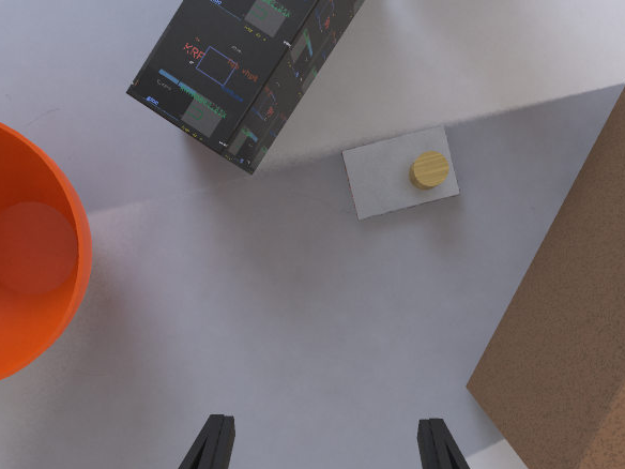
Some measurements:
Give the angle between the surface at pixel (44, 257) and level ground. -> 0 degrees
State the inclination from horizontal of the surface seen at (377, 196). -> 0 degrees
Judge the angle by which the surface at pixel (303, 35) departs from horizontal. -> 89 degrees
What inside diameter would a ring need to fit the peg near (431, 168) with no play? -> 20 mm
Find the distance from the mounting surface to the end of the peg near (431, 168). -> 25 mm
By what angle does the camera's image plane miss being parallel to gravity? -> 86 degrees
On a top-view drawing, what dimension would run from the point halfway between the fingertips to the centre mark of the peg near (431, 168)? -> 99 mm
